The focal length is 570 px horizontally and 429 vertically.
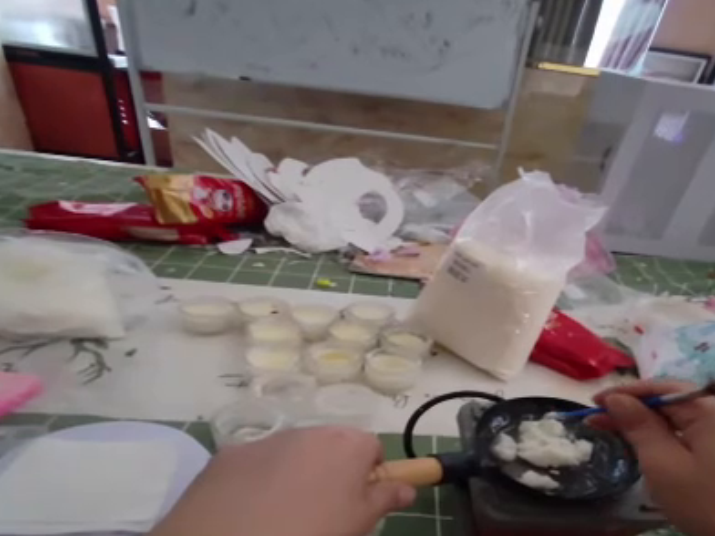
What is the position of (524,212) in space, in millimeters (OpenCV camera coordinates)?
(150, -64, 510)

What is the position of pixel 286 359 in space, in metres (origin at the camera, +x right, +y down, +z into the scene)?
(-0.063, 0.112, 0.524)

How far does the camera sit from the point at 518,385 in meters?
0.54

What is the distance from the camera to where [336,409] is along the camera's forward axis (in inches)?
18.16

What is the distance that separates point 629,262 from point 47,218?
0.83 m

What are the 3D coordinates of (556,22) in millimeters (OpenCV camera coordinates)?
(776, -1225, 2353)

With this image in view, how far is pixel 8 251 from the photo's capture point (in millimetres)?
585

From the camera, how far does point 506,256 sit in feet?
1.66

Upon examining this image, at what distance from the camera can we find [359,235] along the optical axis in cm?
88.2

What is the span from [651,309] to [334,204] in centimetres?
51.3

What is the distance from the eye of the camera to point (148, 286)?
2.150ft

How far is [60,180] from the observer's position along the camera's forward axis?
1.08 metres

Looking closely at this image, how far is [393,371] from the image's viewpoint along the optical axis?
1.699 ft

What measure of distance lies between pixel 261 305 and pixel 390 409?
216 millimetres

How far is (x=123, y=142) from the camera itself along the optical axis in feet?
10.51
